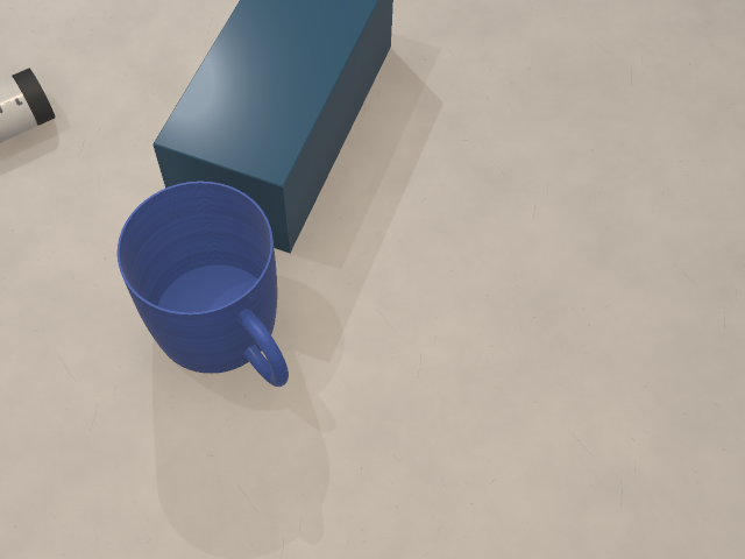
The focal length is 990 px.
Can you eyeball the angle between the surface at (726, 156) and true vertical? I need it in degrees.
around 90 deg
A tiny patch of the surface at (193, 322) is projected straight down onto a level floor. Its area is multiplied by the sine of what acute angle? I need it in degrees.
around 0 deg
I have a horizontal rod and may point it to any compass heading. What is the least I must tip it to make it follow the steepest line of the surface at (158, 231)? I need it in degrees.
around 89 deg
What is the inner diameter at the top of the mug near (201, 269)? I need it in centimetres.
around 9.4 centimeters
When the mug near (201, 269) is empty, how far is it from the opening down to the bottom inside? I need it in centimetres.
around 9.9 centimeters
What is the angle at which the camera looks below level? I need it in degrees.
around 61 deg
